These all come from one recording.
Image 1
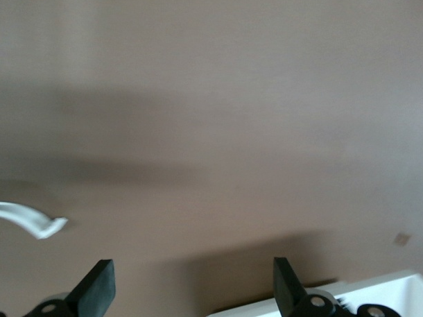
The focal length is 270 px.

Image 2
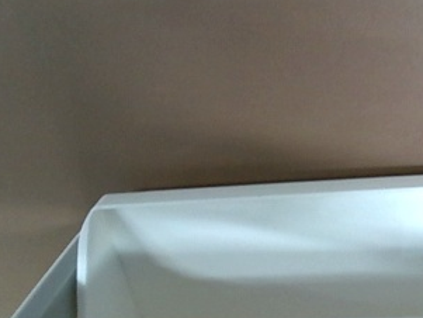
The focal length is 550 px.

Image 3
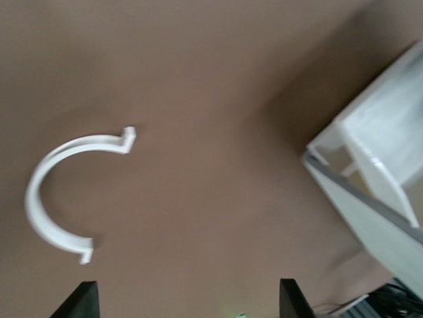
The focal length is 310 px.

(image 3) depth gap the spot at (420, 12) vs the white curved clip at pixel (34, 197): 101 millimetres
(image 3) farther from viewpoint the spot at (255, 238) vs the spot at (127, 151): The spot at (255, 238)
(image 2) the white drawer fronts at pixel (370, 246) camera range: 239 millimetres
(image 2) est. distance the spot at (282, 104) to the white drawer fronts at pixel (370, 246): 75 millimetres
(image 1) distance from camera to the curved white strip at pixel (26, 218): 346 millimetres
